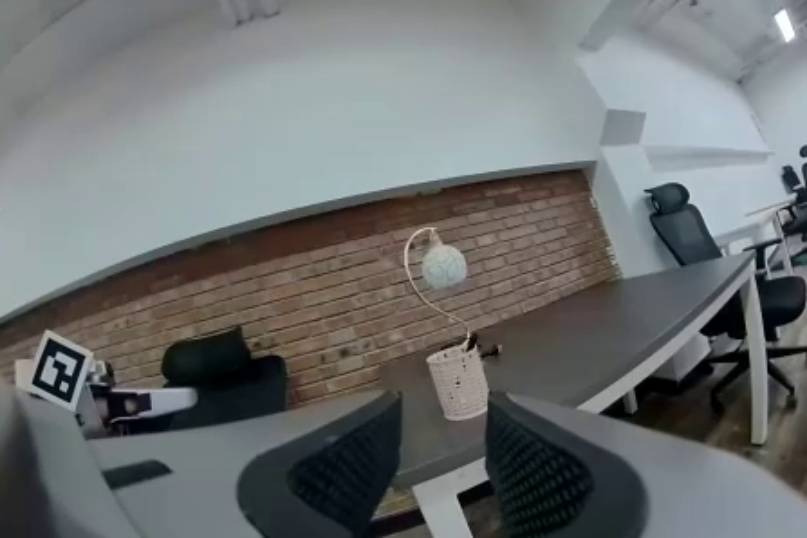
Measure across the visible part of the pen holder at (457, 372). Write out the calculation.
True size ≈ 7.9 cm
Opposite edges: (435, 390), (484, 375)
Apparent size = sqrt((484 - 435)^2 + (390 - 375)^2) = 51 px
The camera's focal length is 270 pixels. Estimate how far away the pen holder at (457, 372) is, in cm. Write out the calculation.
Distance = focal length * true size / apparent size = 270 * 7.9 / 51 = 41.8 cm
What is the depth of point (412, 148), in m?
1.164
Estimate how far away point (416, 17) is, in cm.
140.6
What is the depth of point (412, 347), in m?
1.100
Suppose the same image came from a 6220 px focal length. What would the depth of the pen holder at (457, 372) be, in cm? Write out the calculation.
Distance = focal length * true size / apparent size = 6220 * 7.9 / 51 = 963.5 cm
